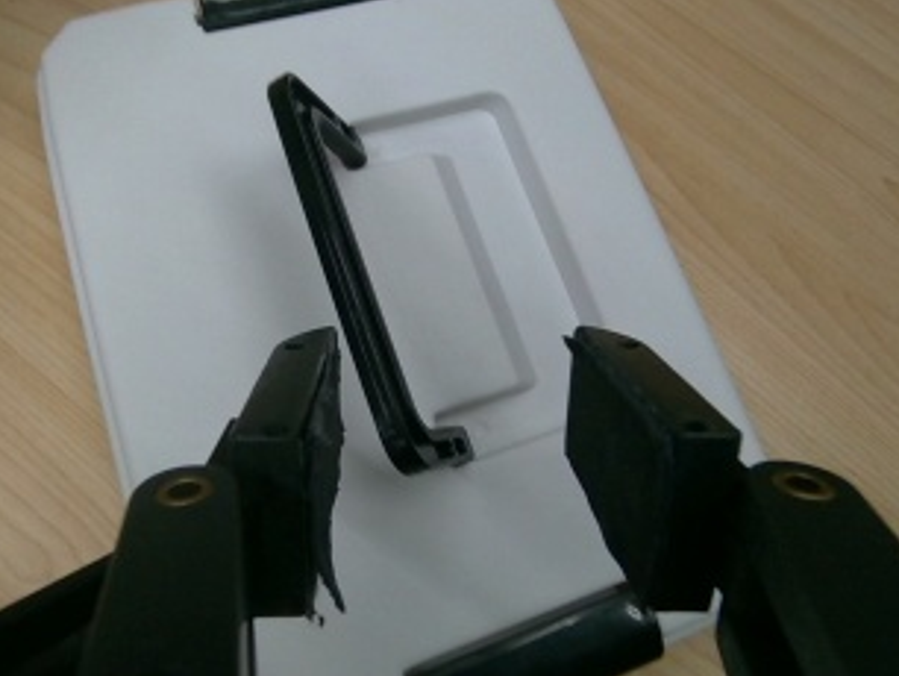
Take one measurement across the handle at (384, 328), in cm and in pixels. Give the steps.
Actual size ≈ 10.3 cm
Edge pixels: (291, 75), (435, 467)
Apparent size = sqrt((435 - 291)^2 + (467 - 75)^2) = 418 px
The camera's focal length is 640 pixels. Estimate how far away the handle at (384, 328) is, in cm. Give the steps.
Distance from the camera = focal length * actual size / apparent size = 640 * 10.3 / 418 = 15.8 cm
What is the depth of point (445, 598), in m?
0.164
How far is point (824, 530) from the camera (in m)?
0.061
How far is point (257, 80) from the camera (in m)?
0.200
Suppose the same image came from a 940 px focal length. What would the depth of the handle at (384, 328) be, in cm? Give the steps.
Distance from the camera = focal length * actual size / apparent size = 940 * 10.3 / 418 = 23.2 cm
